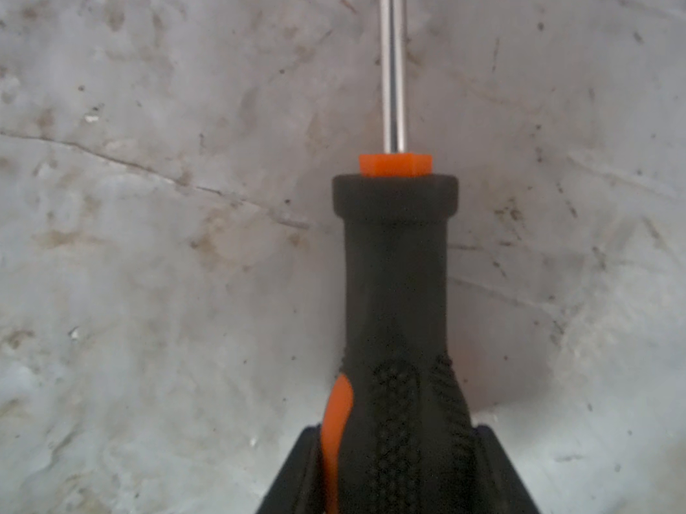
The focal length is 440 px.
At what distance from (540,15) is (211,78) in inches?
2.86

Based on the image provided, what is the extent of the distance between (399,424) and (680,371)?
67 mm

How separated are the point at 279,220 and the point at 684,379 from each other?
99 millimetres

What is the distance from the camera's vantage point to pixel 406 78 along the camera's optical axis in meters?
0.090

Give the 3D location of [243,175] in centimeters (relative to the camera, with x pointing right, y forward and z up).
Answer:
(-2.3, 10.4, 1.8)

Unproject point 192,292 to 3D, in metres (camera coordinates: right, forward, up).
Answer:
(-0.036, 0.115, -0.007)

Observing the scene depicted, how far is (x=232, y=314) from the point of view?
11.5cm

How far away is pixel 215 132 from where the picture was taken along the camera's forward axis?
10.3 cm

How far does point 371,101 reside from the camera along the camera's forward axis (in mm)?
93

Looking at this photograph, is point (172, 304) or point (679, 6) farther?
point (172, 304)

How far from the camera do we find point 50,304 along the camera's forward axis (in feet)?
0.412

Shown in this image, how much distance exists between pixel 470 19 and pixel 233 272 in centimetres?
7.7

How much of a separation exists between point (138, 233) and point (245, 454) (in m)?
0.060

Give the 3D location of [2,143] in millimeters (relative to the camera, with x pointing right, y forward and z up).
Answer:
(-83, 116, 27)

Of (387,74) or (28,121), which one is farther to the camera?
(28,121)

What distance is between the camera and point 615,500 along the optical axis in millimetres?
105

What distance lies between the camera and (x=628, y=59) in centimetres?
7.9

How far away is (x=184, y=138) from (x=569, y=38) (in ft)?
0.288

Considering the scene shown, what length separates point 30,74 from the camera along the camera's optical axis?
4.29 inches

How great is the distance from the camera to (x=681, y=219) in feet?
0.278

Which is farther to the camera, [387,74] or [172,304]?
[172,304]
